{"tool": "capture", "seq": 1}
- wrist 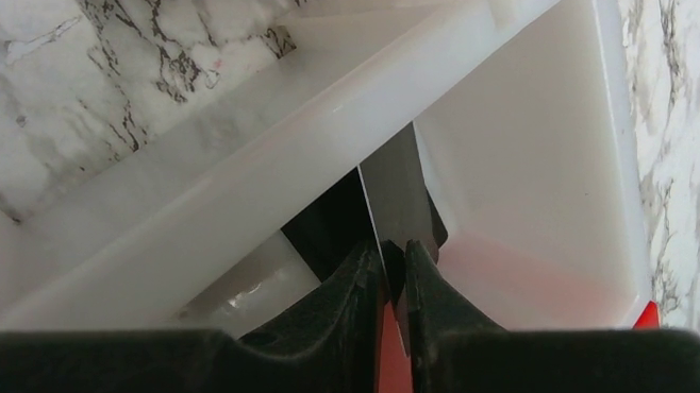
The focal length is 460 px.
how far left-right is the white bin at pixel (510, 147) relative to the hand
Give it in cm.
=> For the fingers to line up with the white bin at pixel (510, 147), the hand should shift 3.6 centimeters right.
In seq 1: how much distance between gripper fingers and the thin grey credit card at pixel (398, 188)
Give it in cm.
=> Measured at the fingertips, my distance to the thin grey credit card at pixel (398, 188) is 2.0 centimeters.
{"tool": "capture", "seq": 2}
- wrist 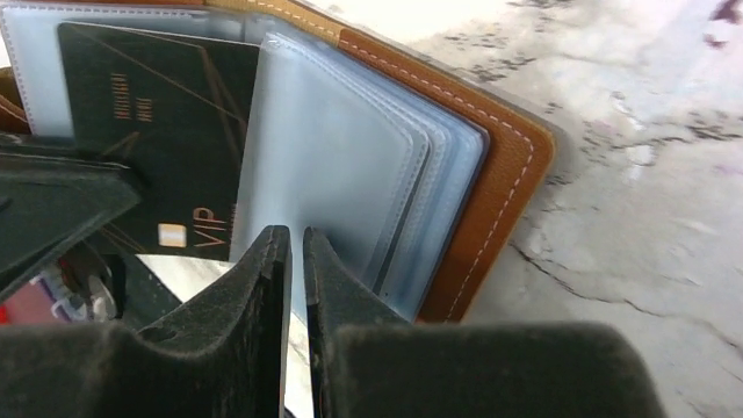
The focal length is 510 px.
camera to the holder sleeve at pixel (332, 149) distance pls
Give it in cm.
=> From the lens, the holder sleeve at pixel (332, 149) is about 13.4 centimeters away.
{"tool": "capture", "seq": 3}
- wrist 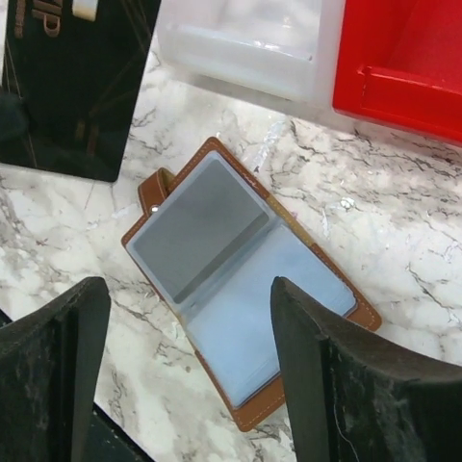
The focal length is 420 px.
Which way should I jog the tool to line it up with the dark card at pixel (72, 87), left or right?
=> To grasp the dark card at pixel (72, 87), the jaws have to slide left.
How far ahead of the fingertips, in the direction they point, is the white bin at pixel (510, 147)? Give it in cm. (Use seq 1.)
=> Counting only the direction the gripper points, the white bin at pixel (510, 147) is ahead of the jaw tips by 1.9 centimeters.
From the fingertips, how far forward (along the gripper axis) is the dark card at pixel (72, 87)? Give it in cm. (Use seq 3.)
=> Depth-wise, along the approach, the dark card at pixel (72, 87) lies in front of the fingers by 7.4 centimeters.
